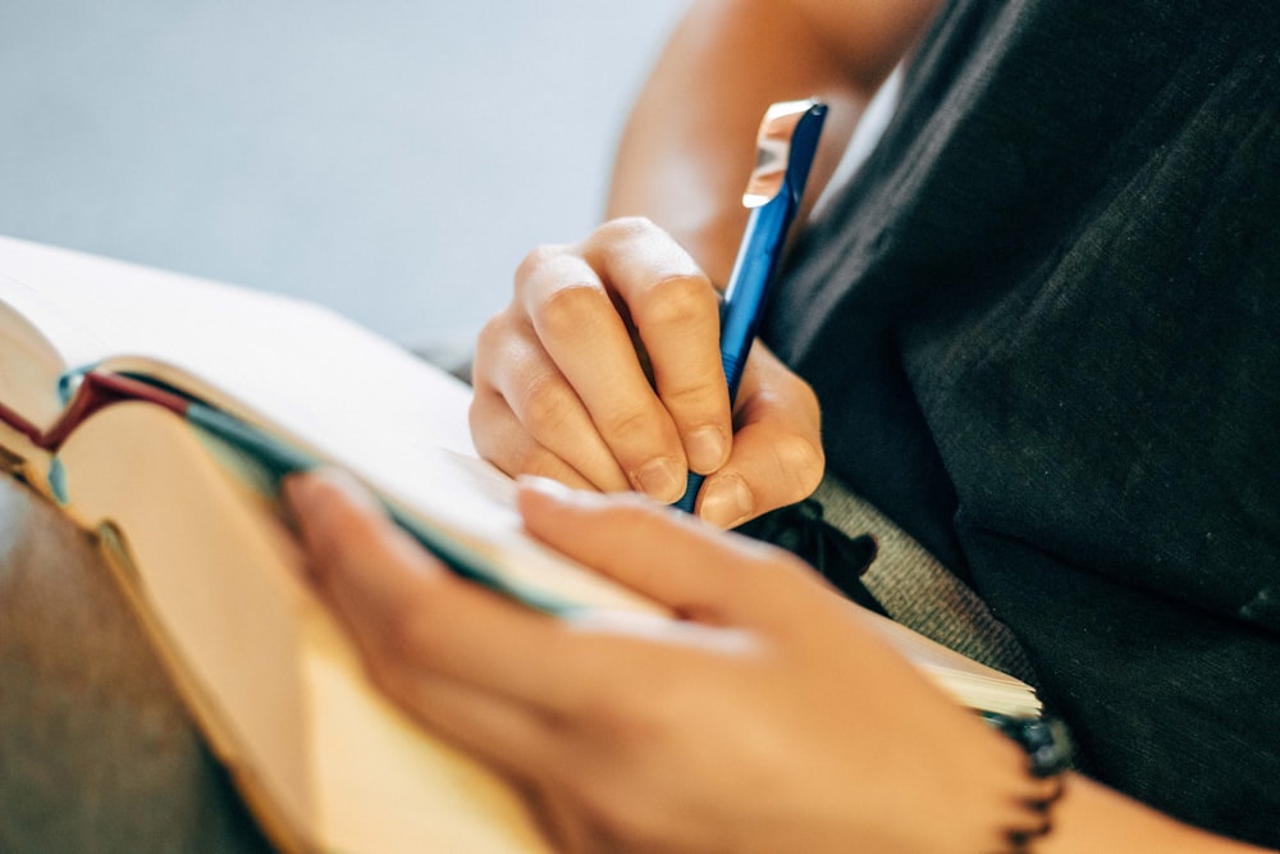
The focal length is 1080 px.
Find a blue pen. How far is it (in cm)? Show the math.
Position in the image: (764, 233)
Endpoints: (688, 510), (799, 103)
Size in the image = √((799 − 688)² + (510 − 103)²) = 422 px
True size ≈ 10.6 cm
Distance = focal length × true size / size in the image = 1080 × 10.6 / 422 = 27.1 cm
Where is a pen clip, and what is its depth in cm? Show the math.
Position in the image: (784, 150)
Endpoints: (758, 206), (810, 97)
Size in the image = √((810 − 758)² + (206 − 97)²) = 121 px
True size ≈ 3.0 cm
Distance = focal length × true size / size in the image = 1080 × 3.0 / 121 = 26.8 cm
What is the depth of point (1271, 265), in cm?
25.2
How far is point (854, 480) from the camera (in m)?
0.315
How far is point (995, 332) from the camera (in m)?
0.285
